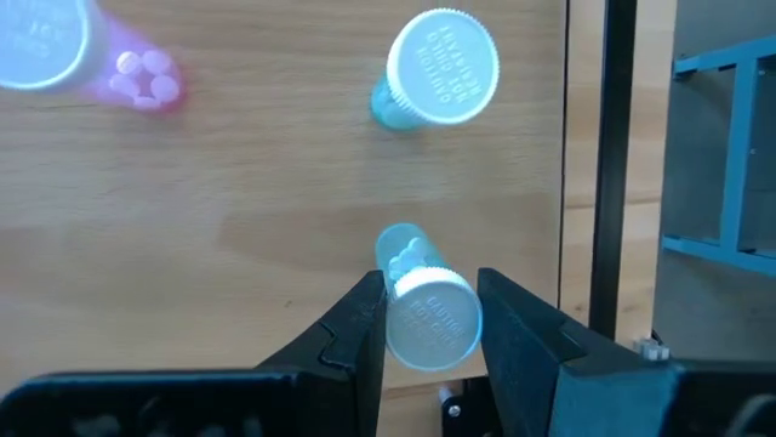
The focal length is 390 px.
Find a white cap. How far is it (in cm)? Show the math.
Location: (434, 310)
Edges: (434, 267), (434, 370)
Size in pixels = 370 - 267 = 103 px
Actual size ≈ 2.6 cm
Distance from the camera = focal length · actual size / size in pixels = 390 · 2.6 / 103 = 9.8 cm
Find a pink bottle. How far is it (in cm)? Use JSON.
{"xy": [70, 50], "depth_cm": 7.8}
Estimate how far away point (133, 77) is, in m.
0.130
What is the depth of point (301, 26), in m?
0.145
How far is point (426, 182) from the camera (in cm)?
15.8
